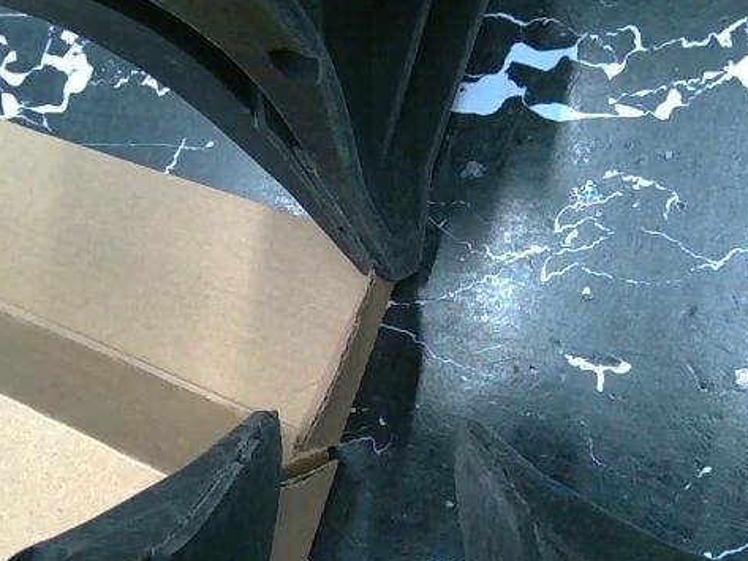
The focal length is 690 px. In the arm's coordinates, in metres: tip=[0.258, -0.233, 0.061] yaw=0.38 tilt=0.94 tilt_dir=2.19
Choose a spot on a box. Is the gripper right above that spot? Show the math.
Box: at (18, 312)
Going straight down, the gripper lands at: (417, 413)
Error right in the picture ≈ -0.139 m
Error up in the picture ≈ 0.032 m
Picture right, in the arm's axes = (cos(yaw), sin(yaw)) = (cos(0.38), sin(0.38)) = (0.929, 0.371)
Picture up, in the arm's axes = (-sin(yaw), cos(yaw)) = (-0.371, 0.929)
Move = error right × picture right + error up × picture up = -0.139 × (0.929, 0.371) + 0.032 × (-0.371, 0.929) = (-0.141, -0.022) m
Target = tip + move = (0.258, -0.233) + (-0.141, -0.022) = (0.117, -0.255) m
Distance to move = √((-0.141)² + (-0.022)²) = 0.143 m
Lined up (within 0.02 m)? 0.143 ≥ 0.02, so no
